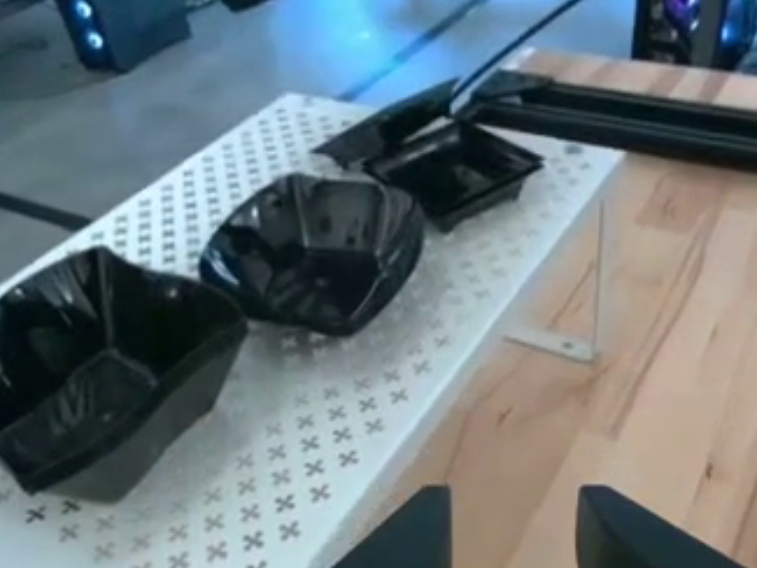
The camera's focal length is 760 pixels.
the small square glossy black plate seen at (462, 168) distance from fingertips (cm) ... 26
